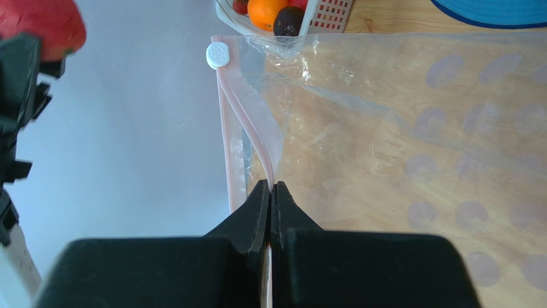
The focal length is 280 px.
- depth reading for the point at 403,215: 37cm
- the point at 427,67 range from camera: 33cm
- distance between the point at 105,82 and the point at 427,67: 58cm
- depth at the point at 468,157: 30cm
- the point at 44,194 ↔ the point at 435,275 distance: 75cm
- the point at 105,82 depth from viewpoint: 56cm
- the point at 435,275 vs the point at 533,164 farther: The point at 533,164
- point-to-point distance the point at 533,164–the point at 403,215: 16cm
